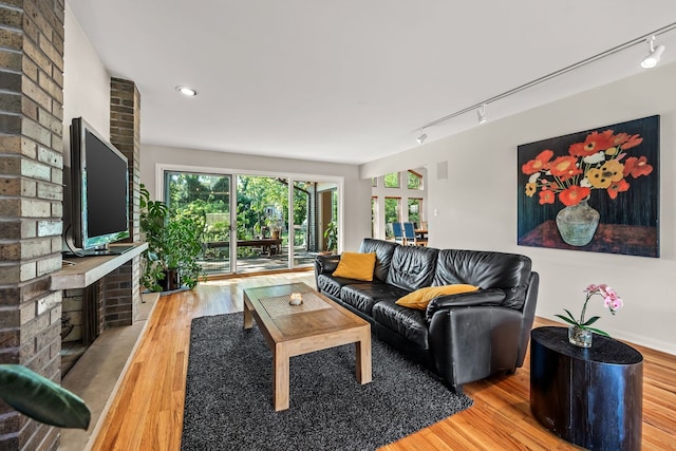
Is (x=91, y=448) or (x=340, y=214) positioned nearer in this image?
(x=91, y=448)

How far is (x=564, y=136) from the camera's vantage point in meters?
3.09

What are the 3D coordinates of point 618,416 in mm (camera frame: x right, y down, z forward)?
(1288, 878, 1364)

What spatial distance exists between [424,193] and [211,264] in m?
6.64

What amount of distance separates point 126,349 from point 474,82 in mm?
3726

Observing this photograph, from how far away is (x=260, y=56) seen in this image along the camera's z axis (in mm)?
2328

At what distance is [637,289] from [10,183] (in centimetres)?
419

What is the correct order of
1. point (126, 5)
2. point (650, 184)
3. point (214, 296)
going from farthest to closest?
point (214, 296) > point (650, 184) > point (126, 5)

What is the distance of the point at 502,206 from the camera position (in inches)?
147

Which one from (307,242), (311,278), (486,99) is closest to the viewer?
(486,99)

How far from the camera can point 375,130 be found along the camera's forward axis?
4250 mm

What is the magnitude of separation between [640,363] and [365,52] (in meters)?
2.47

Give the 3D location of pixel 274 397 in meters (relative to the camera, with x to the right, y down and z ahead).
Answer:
(-0.37, 1.00, 1.73)

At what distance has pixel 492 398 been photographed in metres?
1.85

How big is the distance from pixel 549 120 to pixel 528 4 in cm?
190

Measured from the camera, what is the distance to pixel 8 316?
1063mm

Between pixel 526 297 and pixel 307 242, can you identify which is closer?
pixel 526 297

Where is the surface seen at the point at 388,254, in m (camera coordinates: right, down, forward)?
(0.60, 0.34, 3.56)

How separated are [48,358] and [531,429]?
2.34m

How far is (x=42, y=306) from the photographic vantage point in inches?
48.3

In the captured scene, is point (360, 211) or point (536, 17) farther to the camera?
point (360, 211)

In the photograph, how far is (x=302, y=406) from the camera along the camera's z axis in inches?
68.7

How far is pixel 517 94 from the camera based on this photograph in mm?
3029
